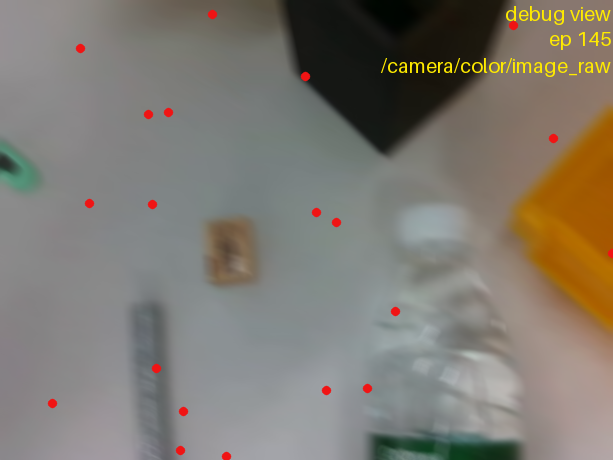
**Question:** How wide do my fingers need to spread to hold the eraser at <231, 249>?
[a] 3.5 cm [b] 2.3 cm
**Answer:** [b] 2.3 cm

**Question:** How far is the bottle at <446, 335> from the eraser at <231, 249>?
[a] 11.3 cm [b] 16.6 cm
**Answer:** [a] 11.3 cm

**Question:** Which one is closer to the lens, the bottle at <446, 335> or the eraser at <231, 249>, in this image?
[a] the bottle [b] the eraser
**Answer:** [a] the bottle

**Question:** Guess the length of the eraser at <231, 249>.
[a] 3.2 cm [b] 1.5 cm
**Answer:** [a] 3.2 cm

